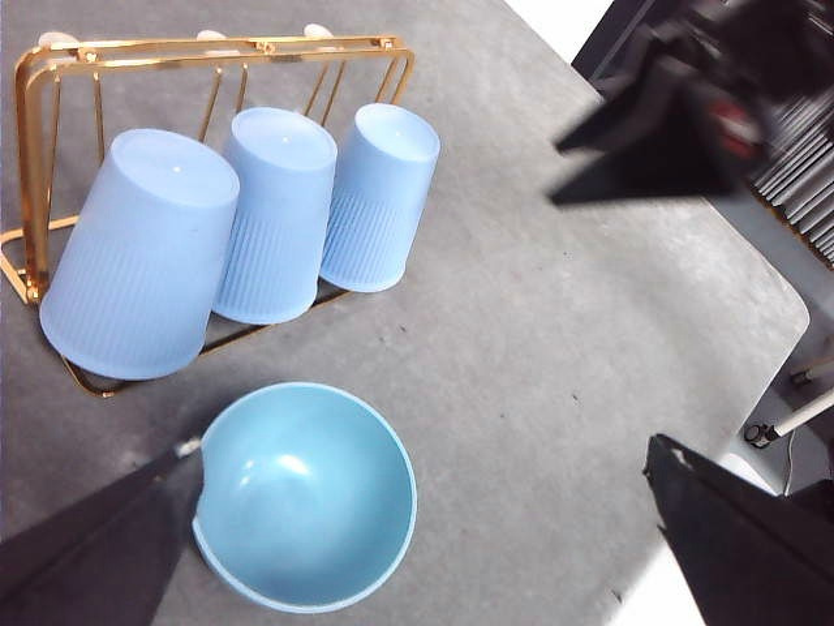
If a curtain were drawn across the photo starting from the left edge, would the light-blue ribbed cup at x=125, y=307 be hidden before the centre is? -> Yes
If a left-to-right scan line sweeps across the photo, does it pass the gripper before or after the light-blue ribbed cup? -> After
